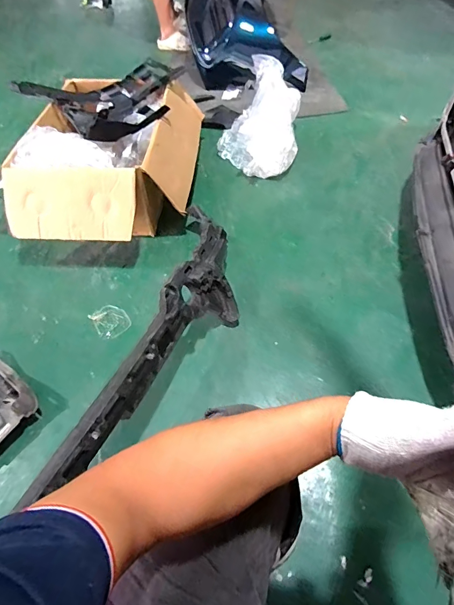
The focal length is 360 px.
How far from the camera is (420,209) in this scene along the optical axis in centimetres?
110.0

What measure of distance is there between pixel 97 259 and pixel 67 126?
65.8cm

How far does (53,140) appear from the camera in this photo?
124.1 cm

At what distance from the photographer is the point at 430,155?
47.22 inches

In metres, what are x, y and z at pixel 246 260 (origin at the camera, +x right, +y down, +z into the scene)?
(0.068, -0.147, 1.261)

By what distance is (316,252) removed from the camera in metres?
1.284

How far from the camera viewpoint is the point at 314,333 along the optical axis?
1.073 meters

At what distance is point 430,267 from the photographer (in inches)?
38.06

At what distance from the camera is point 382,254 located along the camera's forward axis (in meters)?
1.254

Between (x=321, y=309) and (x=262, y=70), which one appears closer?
(x=321, y=309)

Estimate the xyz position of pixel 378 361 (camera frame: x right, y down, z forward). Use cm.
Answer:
(42.5, 16.4, 102.9)

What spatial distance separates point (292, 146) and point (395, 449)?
1493 mm

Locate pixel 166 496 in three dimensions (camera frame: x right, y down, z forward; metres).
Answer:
(-0.054, 0.174, 0.327)

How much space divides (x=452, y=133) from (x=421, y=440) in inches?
47.65

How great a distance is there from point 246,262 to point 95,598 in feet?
3.533

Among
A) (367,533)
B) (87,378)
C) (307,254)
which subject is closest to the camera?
(367,533)

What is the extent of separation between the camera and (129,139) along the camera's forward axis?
4.413ft

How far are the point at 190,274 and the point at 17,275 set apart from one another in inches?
27.47

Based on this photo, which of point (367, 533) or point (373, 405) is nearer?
point (373, 405)

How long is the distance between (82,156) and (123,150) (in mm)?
153

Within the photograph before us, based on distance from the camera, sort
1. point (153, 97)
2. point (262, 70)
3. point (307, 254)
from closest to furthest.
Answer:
point (307, 254), point (153, 97), point (262, 70)

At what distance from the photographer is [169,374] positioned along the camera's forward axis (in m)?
1.036

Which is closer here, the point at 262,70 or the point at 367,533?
the point at 367,533
